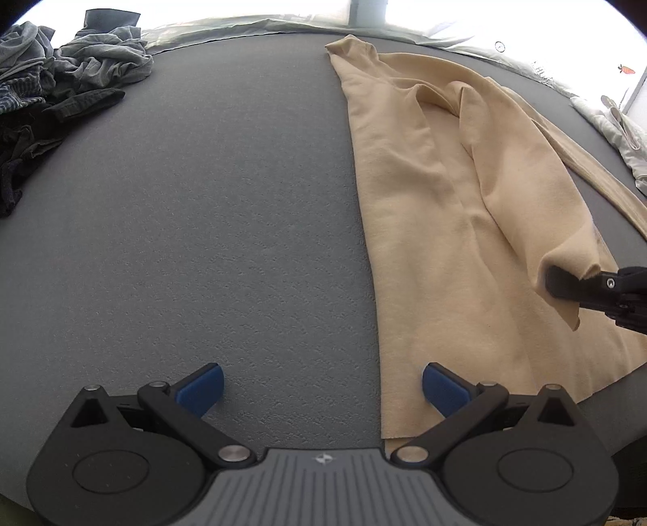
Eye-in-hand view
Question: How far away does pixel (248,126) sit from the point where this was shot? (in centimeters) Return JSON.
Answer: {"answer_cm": 25.1}

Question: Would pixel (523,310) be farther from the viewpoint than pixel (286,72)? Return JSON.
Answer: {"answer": false}

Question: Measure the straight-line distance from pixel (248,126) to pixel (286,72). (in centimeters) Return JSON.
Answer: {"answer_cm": 14.5}

